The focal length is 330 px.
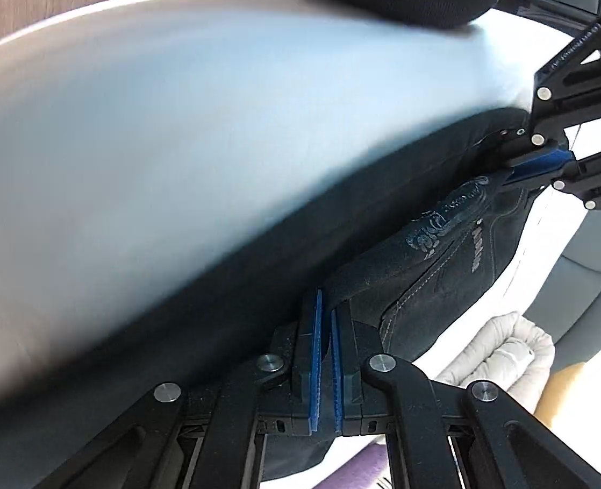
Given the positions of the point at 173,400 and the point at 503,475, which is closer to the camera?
the point at 503,475

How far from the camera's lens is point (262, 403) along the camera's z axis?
0.239 ft

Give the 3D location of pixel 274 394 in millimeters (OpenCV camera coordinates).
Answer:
(-7, 37, 76)

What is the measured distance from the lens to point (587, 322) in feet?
4.439

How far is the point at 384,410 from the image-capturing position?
0.229ft

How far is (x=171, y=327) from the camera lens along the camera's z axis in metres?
0.093

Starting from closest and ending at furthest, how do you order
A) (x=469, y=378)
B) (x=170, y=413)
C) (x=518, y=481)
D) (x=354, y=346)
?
1. (x=518, y=481)
2. (x=170, y=413)
3. (x=354, y=346)
4. (x=469, y=378)

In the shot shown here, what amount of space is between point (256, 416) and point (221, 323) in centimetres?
4.2

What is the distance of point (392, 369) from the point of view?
0.078m

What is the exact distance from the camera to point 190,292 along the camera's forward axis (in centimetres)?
9.5

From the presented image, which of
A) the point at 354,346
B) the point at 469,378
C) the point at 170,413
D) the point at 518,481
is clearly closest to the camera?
the point at 518,481

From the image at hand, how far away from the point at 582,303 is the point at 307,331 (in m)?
1.984

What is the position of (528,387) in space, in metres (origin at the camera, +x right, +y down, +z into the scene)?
(0.838, 0.564, 0.971)

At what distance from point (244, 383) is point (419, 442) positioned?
4.2cm

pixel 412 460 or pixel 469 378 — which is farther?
pixel 469 378

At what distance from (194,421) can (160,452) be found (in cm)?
1.4

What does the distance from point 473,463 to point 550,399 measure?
1.435 meters

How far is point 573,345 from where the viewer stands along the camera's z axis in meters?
1.476

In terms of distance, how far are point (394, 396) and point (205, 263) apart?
6.2 cm

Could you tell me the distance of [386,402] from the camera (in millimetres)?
72

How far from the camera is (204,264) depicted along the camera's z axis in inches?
3.71

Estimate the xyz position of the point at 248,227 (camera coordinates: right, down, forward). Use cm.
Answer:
(-1.6, -0.5, 9.9)
